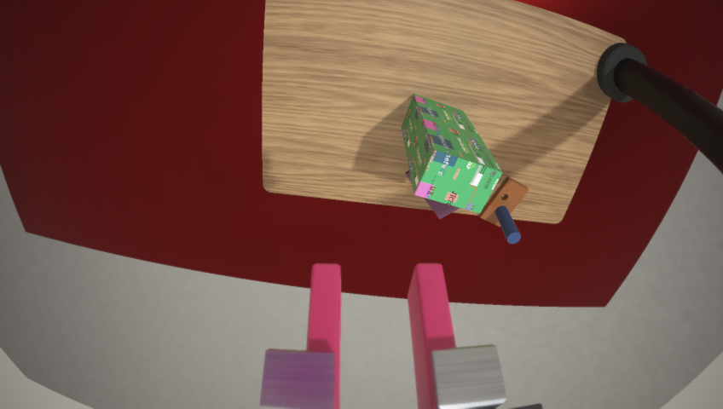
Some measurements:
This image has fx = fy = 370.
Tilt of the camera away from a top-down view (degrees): 34°
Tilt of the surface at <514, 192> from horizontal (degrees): 0°
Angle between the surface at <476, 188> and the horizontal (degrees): 0°
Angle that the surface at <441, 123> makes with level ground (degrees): 90°
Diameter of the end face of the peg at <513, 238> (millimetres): 22 mm
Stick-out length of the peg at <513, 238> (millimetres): 69 mm
